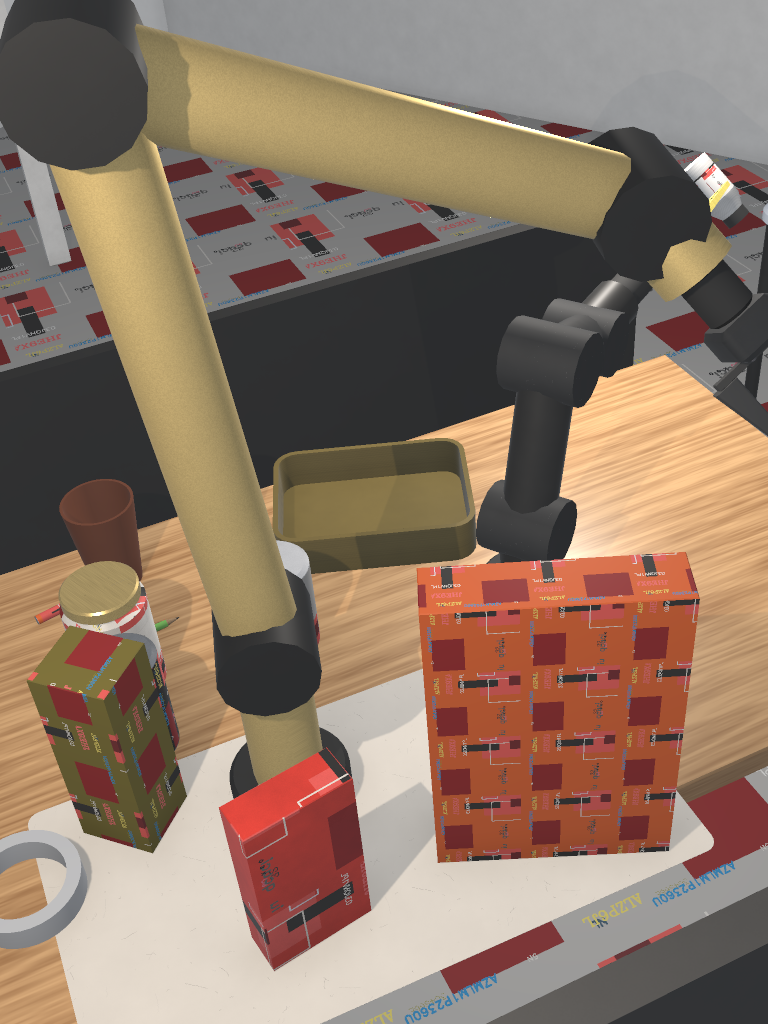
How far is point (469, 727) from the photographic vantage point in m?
0.95

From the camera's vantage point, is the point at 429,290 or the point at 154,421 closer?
the point at 154,421

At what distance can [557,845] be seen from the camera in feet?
3.42

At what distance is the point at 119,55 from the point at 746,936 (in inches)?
20.67

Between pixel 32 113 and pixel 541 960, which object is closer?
pixel 32 113

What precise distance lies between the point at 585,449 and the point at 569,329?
37.2 cm

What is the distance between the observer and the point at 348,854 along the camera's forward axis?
0.96m

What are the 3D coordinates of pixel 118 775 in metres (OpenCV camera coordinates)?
(-0.220, 0.218, 1.022)

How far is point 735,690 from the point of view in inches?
46.54

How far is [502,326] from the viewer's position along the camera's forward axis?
1606mm

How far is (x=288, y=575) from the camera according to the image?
1013 mm

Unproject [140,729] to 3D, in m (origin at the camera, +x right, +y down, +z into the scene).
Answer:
(-0.202, 0.180, 1.024)

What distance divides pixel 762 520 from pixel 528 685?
56.2 cm

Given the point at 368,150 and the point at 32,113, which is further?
the point at 368,150

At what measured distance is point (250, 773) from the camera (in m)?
1.10

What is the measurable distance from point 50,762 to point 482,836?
42.5 cm

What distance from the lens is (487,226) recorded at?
11.109ft
